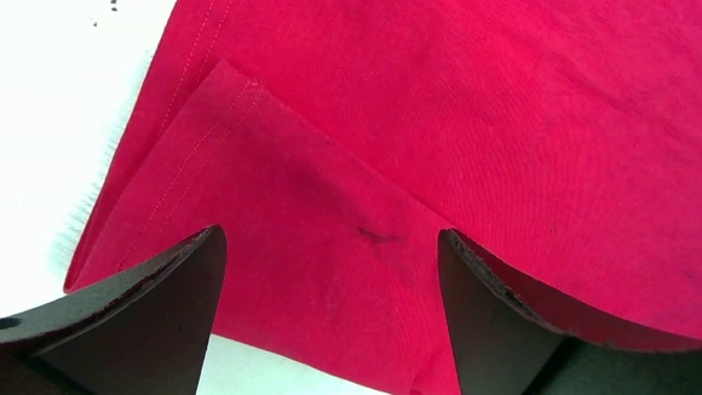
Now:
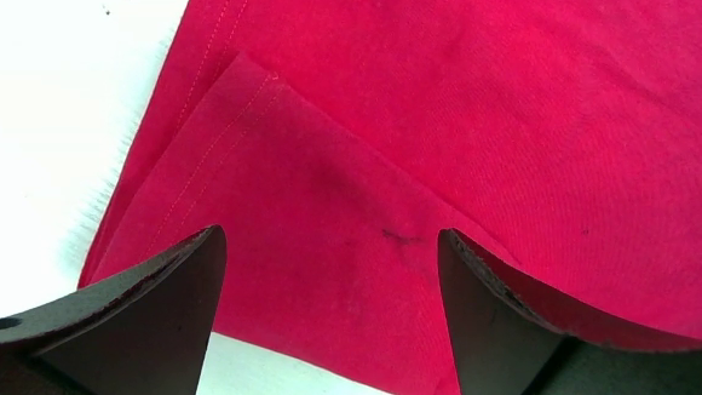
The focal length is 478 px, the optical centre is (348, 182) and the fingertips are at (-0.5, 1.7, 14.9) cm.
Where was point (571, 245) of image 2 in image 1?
[540, 242]
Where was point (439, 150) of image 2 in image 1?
[412, 152]
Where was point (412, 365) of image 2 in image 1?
[390, 359]
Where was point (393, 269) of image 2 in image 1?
[370, 267]
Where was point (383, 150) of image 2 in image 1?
[358, 153]
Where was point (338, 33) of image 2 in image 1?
[314, 41]
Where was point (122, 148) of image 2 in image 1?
[108, 151]
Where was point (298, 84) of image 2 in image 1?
[276, 89]
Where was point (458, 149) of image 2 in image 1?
[429, 151]
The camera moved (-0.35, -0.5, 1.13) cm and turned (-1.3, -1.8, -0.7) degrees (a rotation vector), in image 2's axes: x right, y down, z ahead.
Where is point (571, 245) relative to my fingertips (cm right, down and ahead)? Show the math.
Match in image 1: (540, 242)
Lens distortion: small
With the camera's turn undone = (540, 242) rotated by (1.3, 1.8, 0.7) degrees = (556, 234)
Shift in x = 556 - 571 = -15 px
Pixels from centre = 556 - 348 = 208 px
Depth = (focal length × move right - pixels from centre × move ahead) / shift = (478 × (-0.35) - 208 × 1.13) / (-15) = (-167.3 - 235.04) / (-15) = -402.34 / (-15) = 26.8 cm
Right of the camera = (x - centre x) × depth / focal length = (571 - 348) × 26.8 / 478 = 12.5 cm
Down from the camera = (y - centre y) × depth / focal length = (245 - 182) × 26.8 / 478 = 3.5 cm
From the fingertips = (right, down, depth) - fingertips = (12.5, 3.5, 26.8) - (-0.5, 1.7, 14.9) = (13.0, 1.8, 11.9) cm
Between the fingers? no
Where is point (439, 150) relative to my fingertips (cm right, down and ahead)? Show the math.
Match in image 1: (412, 152)
Lens distortion: small
With the camera's turn undone = (412, 152) rotated by (1.3, 1.8, 0.7) degrees = (428, 142)
Shift in x = 428 - 439 = -11 px
Pixels from centre = 428 - 348 = 80 px
Depth = (focal length × move right - pixels from centre × move ahead) / shift = (478 × (-0.35) - 80 × 1.13) / (-11) = (-167.3 - 90.4) / (-11) = -257.7 / (-11) = 23.4 cm
Right of the camera = (x - centre x) × depth / focal length = (439 - 348) × 23.4 / 478 = 4.5 cm
Down from the camera = (y - centre y) × depth / focal length = (150 - 182) × 23.4 / 478 = -1.6 cm
From the fingertips = (right, down, depth) - fingertips = (4.5, -1.6, 23.4) - (-0.5, 1.7, 14.9) = (5.0, -3.3, 8.5) cm
Between the fingers? no
